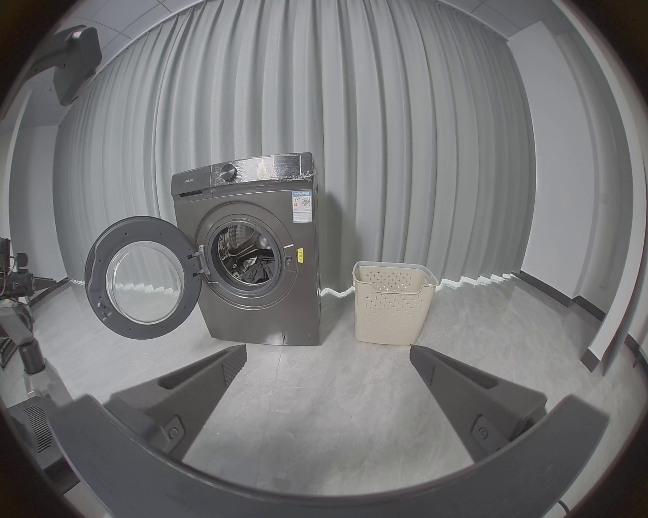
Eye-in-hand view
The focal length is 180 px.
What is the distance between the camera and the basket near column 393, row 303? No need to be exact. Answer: 72 centimeters
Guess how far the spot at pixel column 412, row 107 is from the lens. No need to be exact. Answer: 87 centimeters
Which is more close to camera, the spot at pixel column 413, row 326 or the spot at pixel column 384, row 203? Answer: the spot at pixel column 413, row 326
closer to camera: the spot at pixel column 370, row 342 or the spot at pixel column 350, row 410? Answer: the spot at pixel column 350, row 410
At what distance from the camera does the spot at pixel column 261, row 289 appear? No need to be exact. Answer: 70 centimeters
